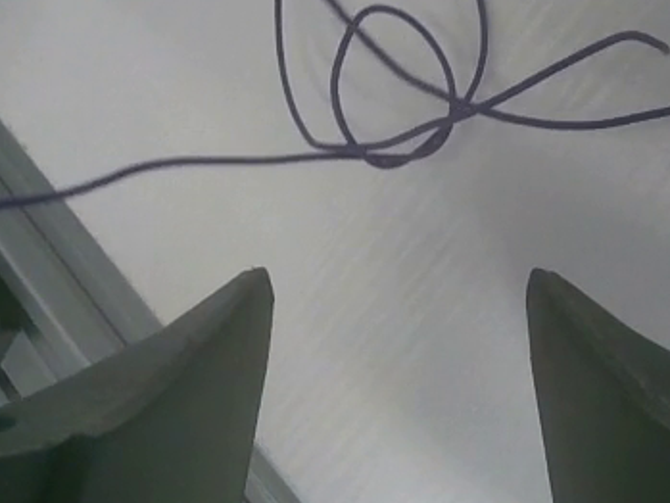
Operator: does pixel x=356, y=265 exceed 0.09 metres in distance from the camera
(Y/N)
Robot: Y
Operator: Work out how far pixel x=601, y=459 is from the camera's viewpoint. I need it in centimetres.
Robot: 9.6 centimetres or so.
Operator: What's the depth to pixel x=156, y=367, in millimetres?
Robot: Maybe 100 millimetres.
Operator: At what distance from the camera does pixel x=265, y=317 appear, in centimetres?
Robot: Its depth is about 15.0 centimetres.
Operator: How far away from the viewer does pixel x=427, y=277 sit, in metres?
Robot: Depth: 0.211 metres.
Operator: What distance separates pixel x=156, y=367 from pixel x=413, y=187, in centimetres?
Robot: Looks like 12.4 centimetres.
